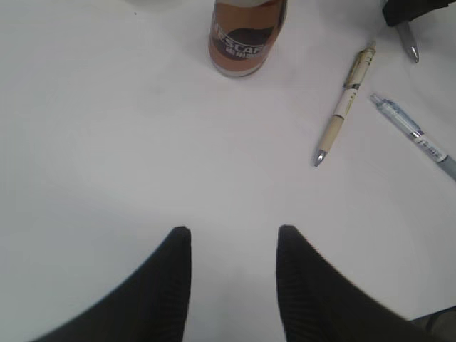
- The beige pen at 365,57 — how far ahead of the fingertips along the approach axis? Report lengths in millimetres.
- 271 mm.
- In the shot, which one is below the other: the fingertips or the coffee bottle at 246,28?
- The fingertips.
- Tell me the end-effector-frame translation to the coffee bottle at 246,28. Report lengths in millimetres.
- 10 mm right, 70 mm up, 177 mm forward.
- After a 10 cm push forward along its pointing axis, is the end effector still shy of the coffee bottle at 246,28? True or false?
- True.
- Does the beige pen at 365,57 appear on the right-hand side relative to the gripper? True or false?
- True.
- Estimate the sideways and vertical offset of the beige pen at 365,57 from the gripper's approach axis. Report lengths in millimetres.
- 135 mm right, 40 mm up.
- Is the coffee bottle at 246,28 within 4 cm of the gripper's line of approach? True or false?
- False.
